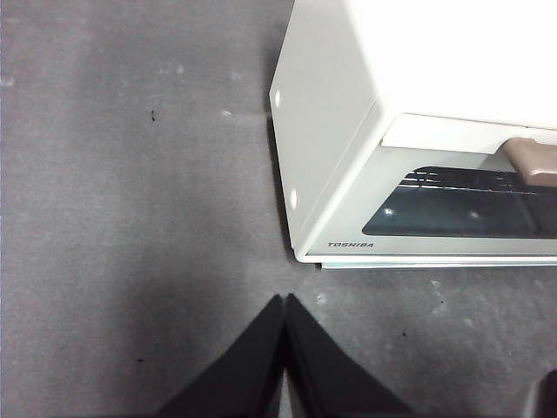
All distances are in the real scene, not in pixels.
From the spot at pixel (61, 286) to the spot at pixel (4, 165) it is 13.4 cm.
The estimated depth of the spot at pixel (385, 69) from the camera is 20.9 cm.
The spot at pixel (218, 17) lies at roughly 56.4 cm from the camera.
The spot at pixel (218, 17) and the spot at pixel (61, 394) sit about 49.9 cm from each other.
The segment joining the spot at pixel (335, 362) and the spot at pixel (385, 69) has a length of 17.2 cm.
